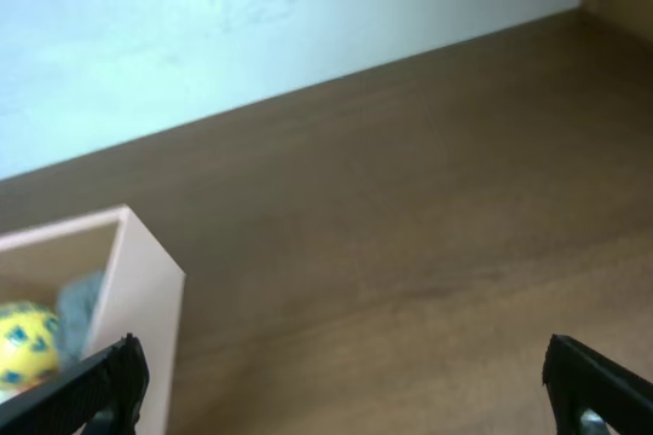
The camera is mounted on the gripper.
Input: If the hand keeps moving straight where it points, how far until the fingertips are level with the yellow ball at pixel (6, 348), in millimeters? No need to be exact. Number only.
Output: 149
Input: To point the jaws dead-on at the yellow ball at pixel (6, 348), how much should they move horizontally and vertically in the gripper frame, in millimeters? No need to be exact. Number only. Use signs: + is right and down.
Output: (-246, 139)
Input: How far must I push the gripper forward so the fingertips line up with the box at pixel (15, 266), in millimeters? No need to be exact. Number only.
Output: 237
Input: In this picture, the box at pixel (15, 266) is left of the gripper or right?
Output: left
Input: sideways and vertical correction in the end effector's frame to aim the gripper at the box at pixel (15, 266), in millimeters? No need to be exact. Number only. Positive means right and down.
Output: (-301, 123)
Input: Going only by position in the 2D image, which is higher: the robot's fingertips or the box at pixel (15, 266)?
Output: the box at pixel (15, 266)
